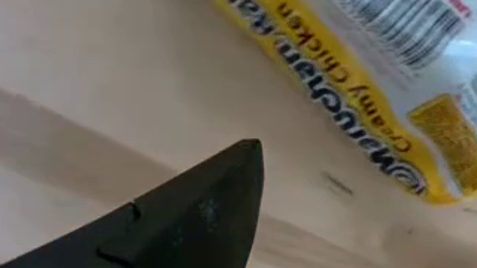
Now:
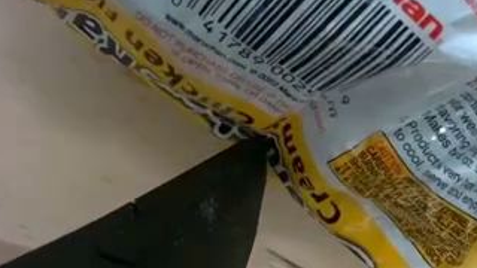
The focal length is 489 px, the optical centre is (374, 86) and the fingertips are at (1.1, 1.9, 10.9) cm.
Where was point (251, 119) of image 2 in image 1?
[346, 76]
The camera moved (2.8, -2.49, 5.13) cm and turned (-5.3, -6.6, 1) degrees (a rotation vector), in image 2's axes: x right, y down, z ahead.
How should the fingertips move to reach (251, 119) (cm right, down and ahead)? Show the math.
Match in image 1: (346, 76)
Lens distortion: small
With the camera's turn undone = (346, 76) rotated by (5.3, 6.6, -1) degrees = (402, 30)
Shift in x = 402 - 251 = 151 px
Pixels from centre = 402 - 374 = 28 px
Depth = (focal length * move right - pixels from centre * move ahead) / shift = (489 * 2.8 - 28 * 5.13) / 151 = (1369.2 - 143.64) / 151 = 1225.56 / 151 = 8.1 cm
Right of the camera = (x - centre x) * depth / focal length = (251 - 374) * 8.1 / 489 = -2.0 cm
Down from the camera = (y - centre y) * depth / focal length = (119 - 86) * 8.1 / 489 = 0.5 cm
From the fingertips = (right, down, depth) - fingertips = (-2.0, 0.5, 8.1) - (1.1, 1.9, 10.9) = (-3.1, -1.4, -2.8) cm
Between the fingers? no
